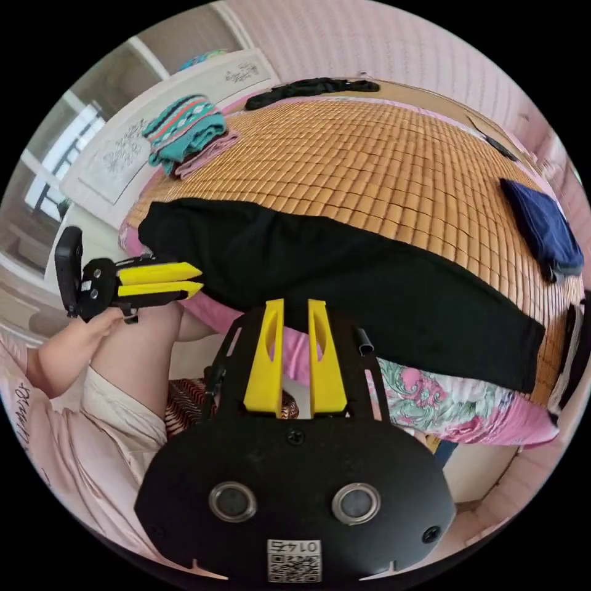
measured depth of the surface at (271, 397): 61 millimetres
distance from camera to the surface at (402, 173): 246 millimetres
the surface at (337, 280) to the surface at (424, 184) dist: 272 millimetres
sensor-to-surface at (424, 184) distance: 227 millimetres
